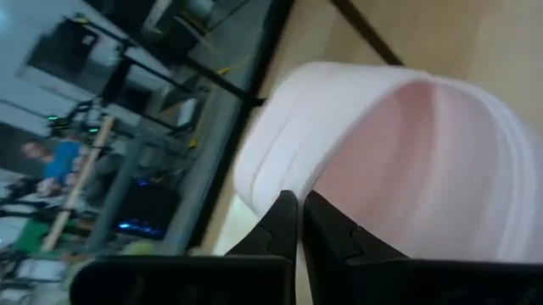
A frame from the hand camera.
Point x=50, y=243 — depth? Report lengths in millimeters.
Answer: 2347 millimeters
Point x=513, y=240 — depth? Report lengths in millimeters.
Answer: 118 millimeters
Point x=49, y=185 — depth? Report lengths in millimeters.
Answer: 2654 millimeters
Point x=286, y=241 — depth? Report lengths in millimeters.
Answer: 65 millimeters
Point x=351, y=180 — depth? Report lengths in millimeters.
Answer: 146 millimeters
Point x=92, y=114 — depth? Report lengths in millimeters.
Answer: 2901 millimeters
